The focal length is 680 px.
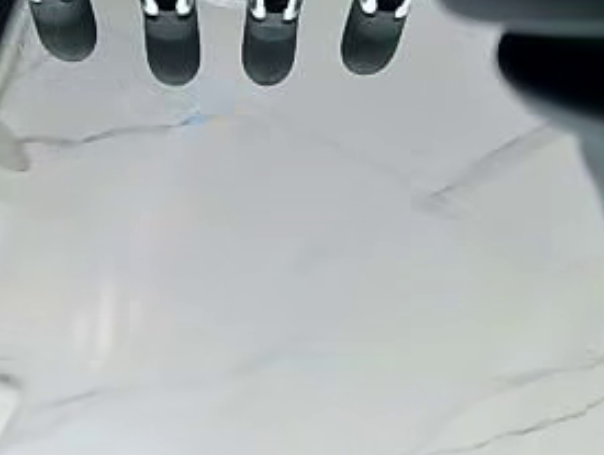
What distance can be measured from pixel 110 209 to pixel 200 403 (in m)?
0.266

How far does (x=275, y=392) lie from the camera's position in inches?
32.46

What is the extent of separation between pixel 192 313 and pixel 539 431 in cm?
49.0

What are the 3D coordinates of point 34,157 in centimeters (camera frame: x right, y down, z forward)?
(-26.1, -6.9, 66.3)

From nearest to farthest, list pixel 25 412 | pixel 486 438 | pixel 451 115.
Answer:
pixel 451 115, pixel 25 412, pixel 486 438

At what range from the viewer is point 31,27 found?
0.607 m

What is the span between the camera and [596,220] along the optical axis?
2.631 feet

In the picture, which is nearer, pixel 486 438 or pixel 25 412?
pixel 25 412

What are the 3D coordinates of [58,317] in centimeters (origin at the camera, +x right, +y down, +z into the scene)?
(-26.6, 9.8, 74.2)

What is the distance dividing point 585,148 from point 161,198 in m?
0.629

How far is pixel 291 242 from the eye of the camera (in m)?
0.743

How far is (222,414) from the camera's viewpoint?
0.826 metres

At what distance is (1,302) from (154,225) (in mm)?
185

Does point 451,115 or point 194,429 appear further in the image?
point 194,429

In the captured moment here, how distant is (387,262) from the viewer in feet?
2.539

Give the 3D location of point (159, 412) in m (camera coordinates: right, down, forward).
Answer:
(-0.170, 0.218, 0.811)

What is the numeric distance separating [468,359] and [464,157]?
26.8 cm

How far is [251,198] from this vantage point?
0.713 meters

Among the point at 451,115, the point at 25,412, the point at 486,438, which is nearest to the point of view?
the point at 451,115

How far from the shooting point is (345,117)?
0.684 meters

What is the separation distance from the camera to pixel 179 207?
70.7 centimetres

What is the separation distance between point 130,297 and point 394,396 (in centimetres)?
34.6
